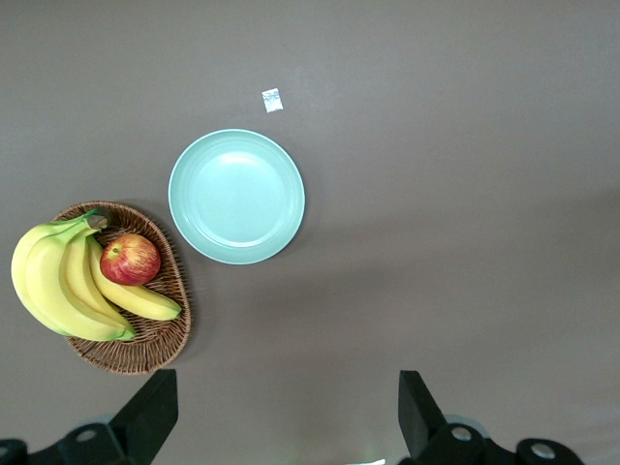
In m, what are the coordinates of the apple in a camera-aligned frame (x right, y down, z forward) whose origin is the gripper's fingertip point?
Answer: (-0.240, -0.027, 0.348)
